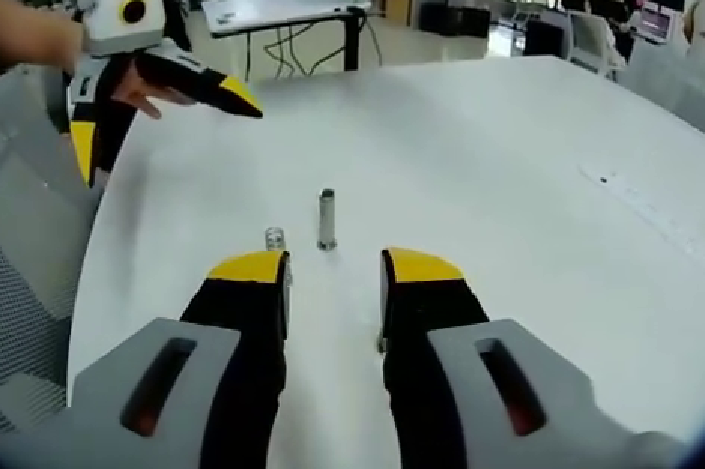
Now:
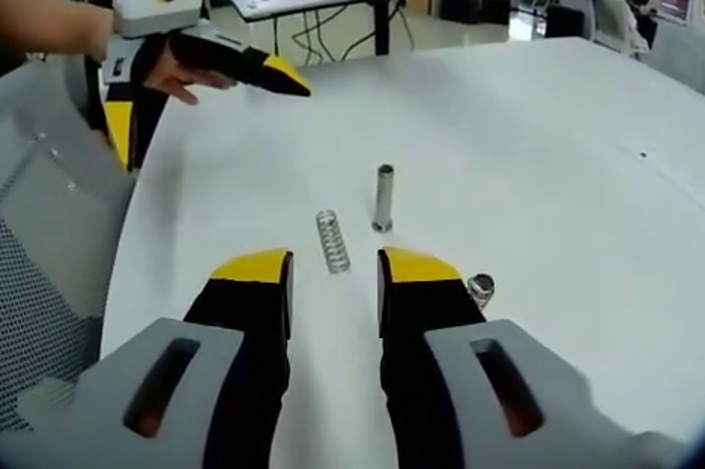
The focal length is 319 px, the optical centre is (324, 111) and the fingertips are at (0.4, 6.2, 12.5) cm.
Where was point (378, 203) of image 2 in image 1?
[321, 224]
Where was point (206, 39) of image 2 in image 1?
[168, 59]
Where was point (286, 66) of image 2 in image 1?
[241, 88]
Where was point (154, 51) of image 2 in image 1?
[119, 69]
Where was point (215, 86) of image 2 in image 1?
[177, 103]
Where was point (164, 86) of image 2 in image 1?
[131, 100]
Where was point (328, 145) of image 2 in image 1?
[286, 162]
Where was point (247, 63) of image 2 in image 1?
[205, 84]
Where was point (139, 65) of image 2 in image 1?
[104, 83]
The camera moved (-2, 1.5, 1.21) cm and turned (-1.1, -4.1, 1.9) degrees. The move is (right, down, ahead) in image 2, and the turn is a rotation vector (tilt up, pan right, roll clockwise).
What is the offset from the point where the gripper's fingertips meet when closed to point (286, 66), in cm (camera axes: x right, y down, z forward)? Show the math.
Match in image 1: (241, 88)
Lens distortion: small
Corrected for the turn = (241, 88) rotated by (1.1, 4.1, -1.9) degrees = (264, 85)
Disparity in x = 264 - 286 = -22 px
Pixels from centre = 264 - 324 = -60 px
Depth = (focal length * move right - pixels from centre * move ahead) / disparity = (319 * (-2) - (-60) * 1.21) / (-22) = (-638 - (-72.6)) / (-22) = -565.4 / (-22) = 25.7 cm
Right of the camera = (x - centre x) * depth / focal length = (286 - 324) * 25.7 / 319 = -3.1 cm
Down from the camera = (y - centre y) * depth / focal length = (66 - 111) * 25.7 / 319 = -3.6 cm
From the fingertips = (right, down, depth) - fingertips = (-3.1, -3.6, 25.7) - (0.4, 6.2, 12.5) = (-3.5, -9.8, 13.2) cm
Is that point where the fingertips would close? no
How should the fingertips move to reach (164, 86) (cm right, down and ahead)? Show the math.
Match in image 1: (131, 100)
Lens distortion: too large to triangulate
Estimated depth: about 28.6 cm
Right of the camera: about -15.8 cm
Down from the camera: about -2.5 cm
From the fingertips = (right, down, depth) - fingertips = (-15.8, -2.5, 28.6) - (0.4, 6.2, 12.5) = (-16.2, -8.7, 16.1) cm
Is that point where the fingertips would close? no
